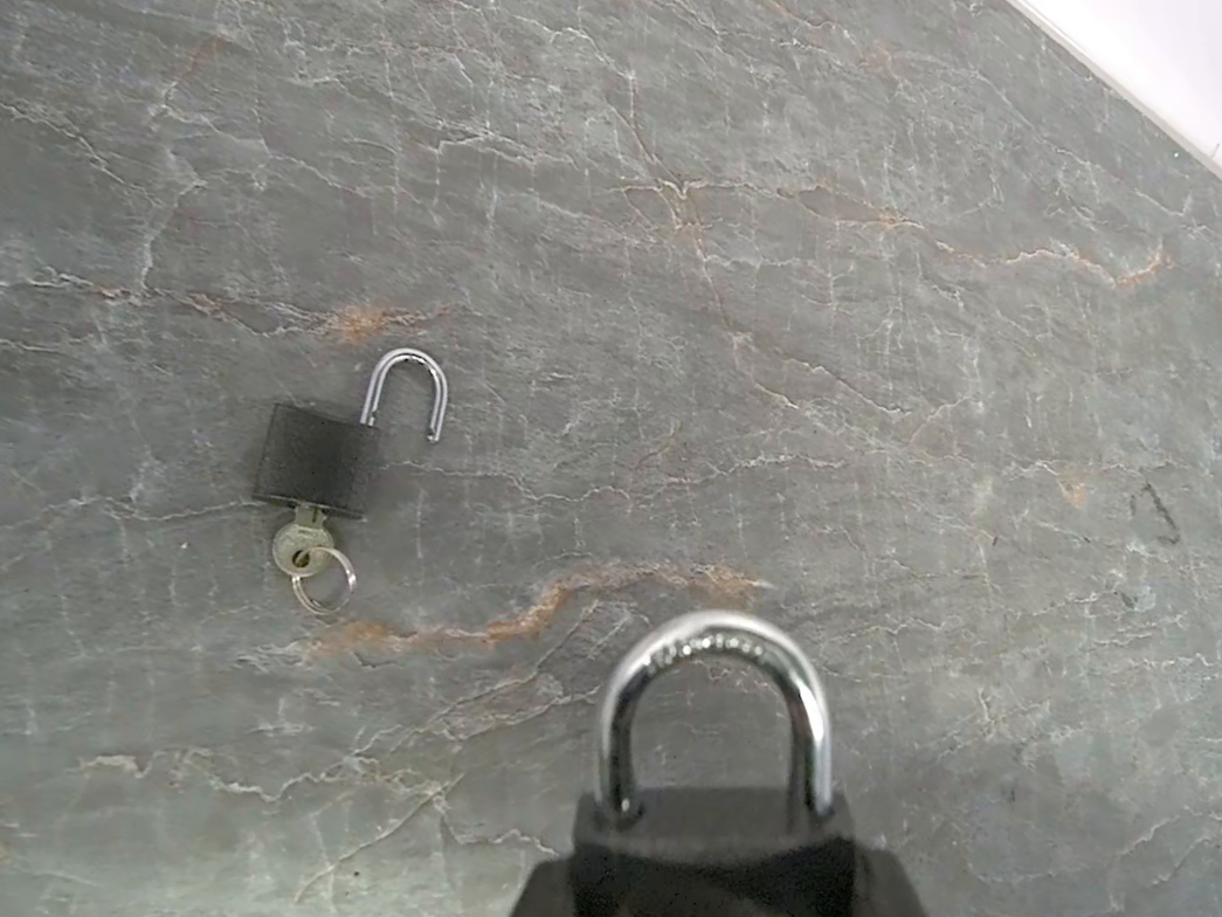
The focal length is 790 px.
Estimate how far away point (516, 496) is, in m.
0.288
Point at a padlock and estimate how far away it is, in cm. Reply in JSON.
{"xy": [710, 871], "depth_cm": 8.4}
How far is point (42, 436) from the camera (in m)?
0.224
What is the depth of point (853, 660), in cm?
34.8
